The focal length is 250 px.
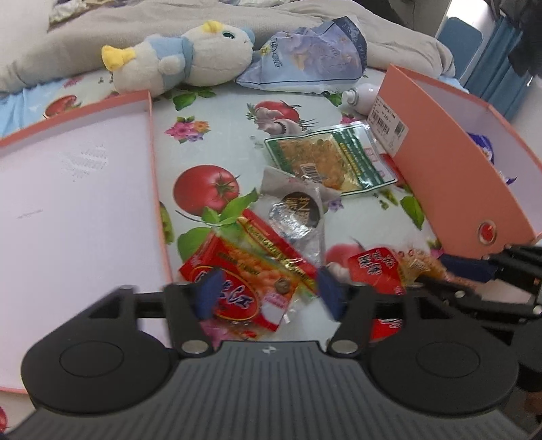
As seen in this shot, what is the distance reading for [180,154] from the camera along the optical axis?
0.275m

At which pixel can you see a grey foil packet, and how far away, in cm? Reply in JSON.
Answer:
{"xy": [298, 210], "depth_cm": 21.8}

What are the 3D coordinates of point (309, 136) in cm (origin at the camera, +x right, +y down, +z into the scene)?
(4.8, -9.6, 30.7)

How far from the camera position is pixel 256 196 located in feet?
0.840

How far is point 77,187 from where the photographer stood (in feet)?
0.727

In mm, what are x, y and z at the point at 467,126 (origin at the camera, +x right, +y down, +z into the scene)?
(444, -194, 417)

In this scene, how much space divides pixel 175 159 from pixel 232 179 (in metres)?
0.072

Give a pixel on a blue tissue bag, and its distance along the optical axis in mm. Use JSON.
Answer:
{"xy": [312, 58], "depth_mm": 385}

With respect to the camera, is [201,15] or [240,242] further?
[201,15]

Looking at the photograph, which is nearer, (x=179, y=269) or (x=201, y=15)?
(x=179, y=269)

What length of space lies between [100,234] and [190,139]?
0.518 ft

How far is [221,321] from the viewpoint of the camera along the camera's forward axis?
0.566ft

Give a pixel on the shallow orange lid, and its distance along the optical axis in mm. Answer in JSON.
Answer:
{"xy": [68, 190], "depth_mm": 217}

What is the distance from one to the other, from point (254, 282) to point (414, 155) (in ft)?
0.860

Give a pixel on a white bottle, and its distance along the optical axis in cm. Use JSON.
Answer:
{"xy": [359, 96], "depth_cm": 36.6}

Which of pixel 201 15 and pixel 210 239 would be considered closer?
pixel 210 239

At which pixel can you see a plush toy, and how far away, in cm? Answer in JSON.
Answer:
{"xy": [183, 61], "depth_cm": 29.7}

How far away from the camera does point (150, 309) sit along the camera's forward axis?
0.085 meters

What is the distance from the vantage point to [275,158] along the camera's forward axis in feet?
0.909

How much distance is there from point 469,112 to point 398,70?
0.264m

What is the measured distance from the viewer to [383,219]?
268 mm

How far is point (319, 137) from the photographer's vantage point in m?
0.308
